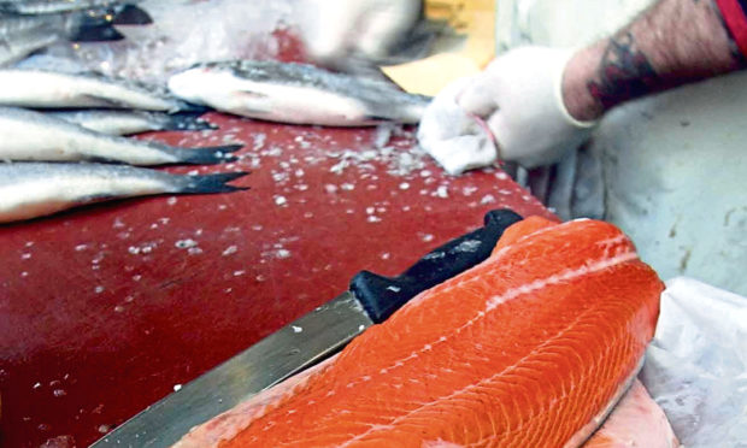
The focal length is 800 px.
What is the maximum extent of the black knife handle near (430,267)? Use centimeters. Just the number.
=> 13.0
